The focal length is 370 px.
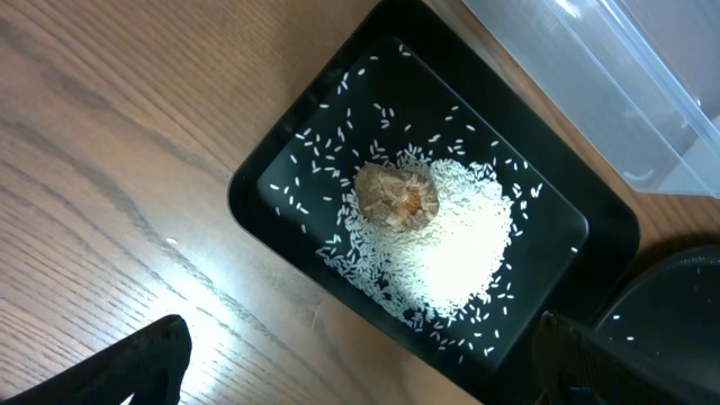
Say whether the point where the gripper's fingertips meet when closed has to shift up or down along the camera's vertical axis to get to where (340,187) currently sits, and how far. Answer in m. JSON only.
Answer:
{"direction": "up", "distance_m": 0.045}

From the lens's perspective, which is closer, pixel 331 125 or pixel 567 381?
pixel 567 381

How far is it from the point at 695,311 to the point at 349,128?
374 millimetres

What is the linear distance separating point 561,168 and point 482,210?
0.238 ft

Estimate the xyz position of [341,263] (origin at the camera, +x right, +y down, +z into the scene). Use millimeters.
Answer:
(-16, 45, 271)

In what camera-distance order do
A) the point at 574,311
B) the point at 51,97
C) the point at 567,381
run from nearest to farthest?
the point at 567,381 < the point at 51,97 < the point at 574,311

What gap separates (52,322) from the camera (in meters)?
0.235

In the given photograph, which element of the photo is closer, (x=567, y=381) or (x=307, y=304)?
(x=567, y=381)

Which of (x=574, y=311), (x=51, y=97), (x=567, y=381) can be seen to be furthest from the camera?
(x=574, y=311)

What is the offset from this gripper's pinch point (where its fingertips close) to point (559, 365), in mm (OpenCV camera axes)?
(46, 3, -13)

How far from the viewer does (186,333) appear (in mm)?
95

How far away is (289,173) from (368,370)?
162 mm

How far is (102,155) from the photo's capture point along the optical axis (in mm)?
238

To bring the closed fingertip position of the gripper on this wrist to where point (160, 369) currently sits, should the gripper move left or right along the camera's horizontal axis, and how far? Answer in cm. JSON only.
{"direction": "left", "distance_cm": 4.5}

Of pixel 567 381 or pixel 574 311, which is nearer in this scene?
pixel 567 381

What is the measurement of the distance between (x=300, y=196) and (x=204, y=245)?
0.246 ft

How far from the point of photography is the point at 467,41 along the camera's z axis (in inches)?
11.46

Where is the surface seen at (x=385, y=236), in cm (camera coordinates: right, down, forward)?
(1.7, 2.5, 27.6)

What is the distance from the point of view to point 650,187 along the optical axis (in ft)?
1.035

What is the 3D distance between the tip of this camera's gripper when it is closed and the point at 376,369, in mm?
212

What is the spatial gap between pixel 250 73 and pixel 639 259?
37.6 centimetres

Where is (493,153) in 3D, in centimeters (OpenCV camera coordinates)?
(10.6, -4.0, 29.5)

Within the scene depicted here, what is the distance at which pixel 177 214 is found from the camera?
0.815 ft

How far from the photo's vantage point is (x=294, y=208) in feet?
0.859

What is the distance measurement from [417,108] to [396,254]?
11.3 centimetres

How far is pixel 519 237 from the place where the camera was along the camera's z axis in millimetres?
304

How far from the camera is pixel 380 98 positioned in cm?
27.3
